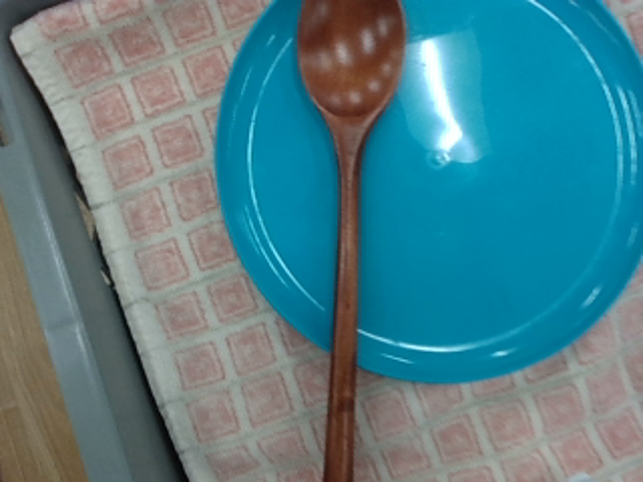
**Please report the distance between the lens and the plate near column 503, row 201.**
24.9 cm.

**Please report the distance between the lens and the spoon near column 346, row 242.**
23.7 cm.

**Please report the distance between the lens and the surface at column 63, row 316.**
22.5 cm.

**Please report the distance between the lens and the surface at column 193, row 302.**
25.2 cm.

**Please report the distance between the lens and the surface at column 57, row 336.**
22.4 cm.

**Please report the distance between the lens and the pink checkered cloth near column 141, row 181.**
25.2 cm.

